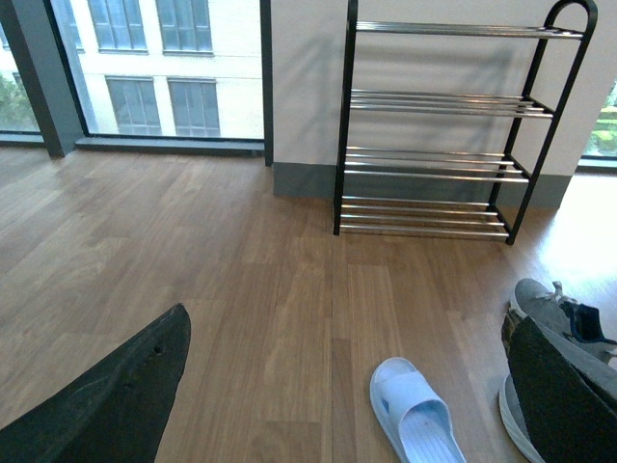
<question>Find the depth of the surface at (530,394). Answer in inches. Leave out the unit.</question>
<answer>3.3</answer>
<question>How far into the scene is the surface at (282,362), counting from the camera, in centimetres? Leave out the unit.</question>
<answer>69.5</answer>
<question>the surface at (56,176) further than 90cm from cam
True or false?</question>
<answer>True.</answer>
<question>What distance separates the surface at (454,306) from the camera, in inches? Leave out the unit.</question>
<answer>32.3</answer>
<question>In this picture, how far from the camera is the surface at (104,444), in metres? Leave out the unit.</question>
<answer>0.066</answer>
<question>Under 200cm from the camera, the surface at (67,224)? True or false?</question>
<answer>True.</answer>
